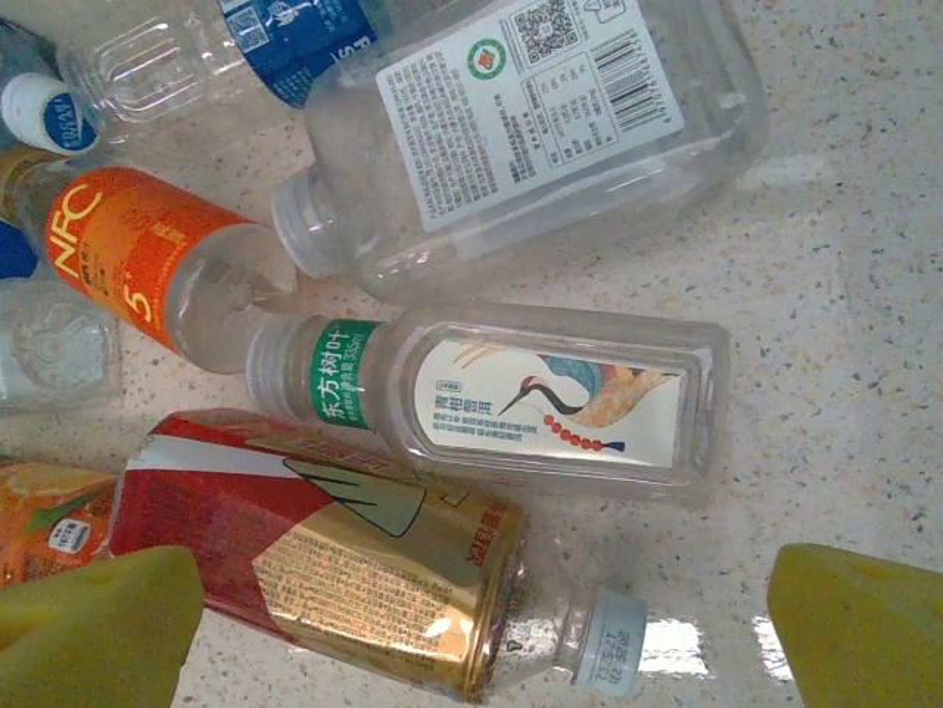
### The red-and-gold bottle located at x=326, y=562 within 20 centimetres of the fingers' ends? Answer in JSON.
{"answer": true}

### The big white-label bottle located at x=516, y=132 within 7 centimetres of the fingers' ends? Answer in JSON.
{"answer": false}

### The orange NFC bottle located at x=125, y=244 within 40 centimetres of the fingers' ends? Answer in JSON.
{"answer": true}

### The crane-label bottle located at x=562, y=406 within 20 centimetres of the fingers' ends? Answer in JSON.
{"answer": true}

